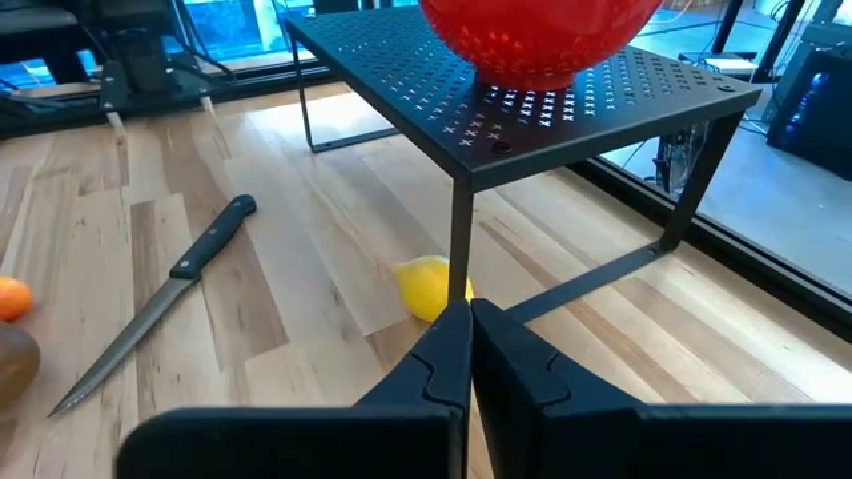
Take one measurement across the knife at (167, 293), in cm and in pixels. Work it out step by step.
Real span ≈ 20.3 cm
Endpoints: (67, 408), (252, 197)
Span in the image = √((252 − 67)² + (408 − 197)²) = 281 px
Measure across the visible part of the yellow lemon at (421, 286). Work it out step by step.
Real span ≈ 4.1 cm
Endpoints: (421, 257), (421, 318)
Span in the image = 318 − 257 = 61 px
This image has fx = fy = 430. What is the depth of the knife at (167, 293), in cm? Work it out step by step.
Distance = focal length × real span ÷ span in the image = 430 × 20.3 ÷ 281 = 31.1 cm
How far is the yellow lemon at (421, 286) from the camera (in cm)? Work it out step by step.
Distance = focal length × real span ÷ span in the image = 430 × 4.1 ÷ 61 = 28.9 cm
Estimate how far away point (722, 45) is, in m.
3.123
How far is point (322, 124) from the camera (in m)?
0.542
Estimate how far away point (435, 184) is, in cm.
43.5
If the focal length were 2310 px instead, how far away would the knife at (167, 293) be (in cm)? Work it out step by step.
Distance = focal length × real span ÷ span in the image = 2310 × 20.3 ÷ 281 = 166.9 cm
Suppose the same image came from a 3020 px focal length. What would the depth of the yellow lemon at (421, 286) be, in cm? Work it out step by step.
Distance = focal length × real span ÷ span in the image = 3020 × 4.1 ÷ 61 = 203.0 cm
